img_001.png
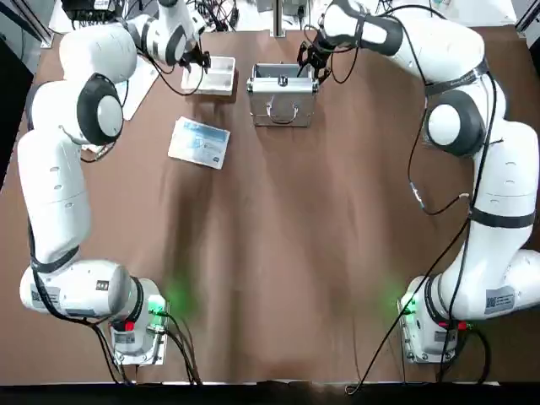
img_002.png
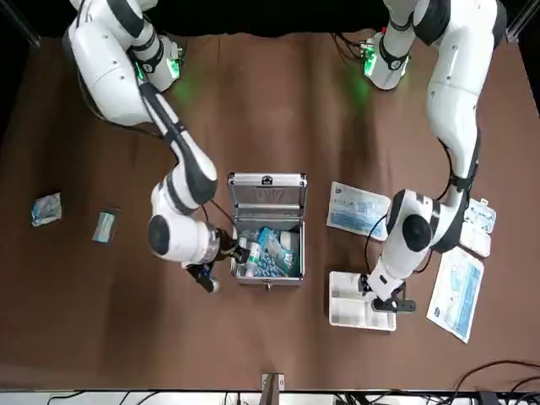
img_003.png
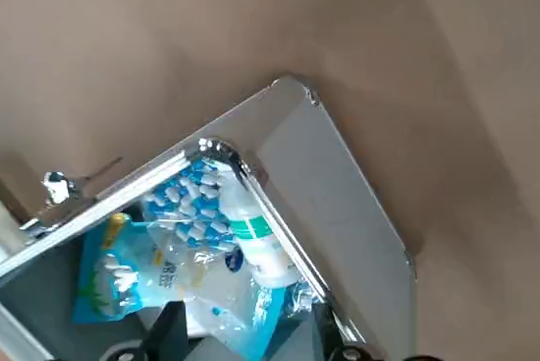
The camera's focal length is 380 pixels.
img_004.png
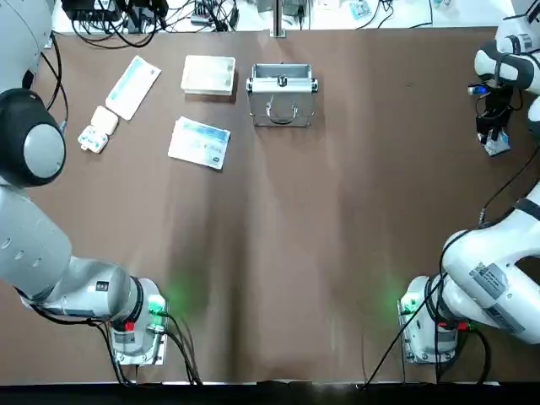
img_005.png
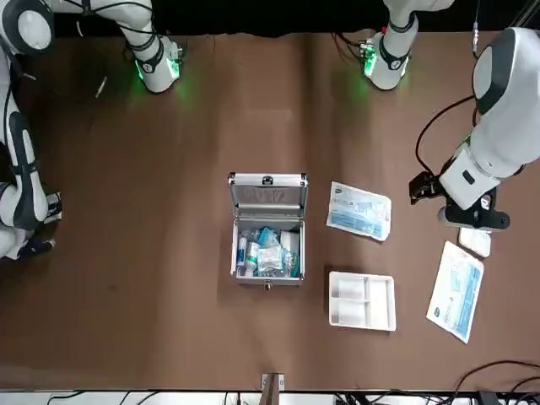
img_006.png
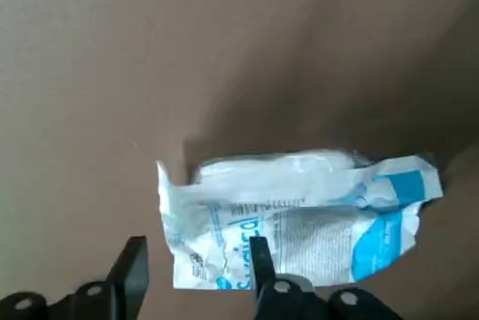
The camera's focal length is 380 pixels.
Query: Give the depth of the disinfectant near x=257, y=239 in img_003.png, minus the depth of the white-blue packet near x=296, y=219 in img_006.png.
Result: 70 mm
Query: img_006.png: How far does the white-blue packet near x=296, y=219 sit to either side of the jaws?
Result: Right: 41 mm
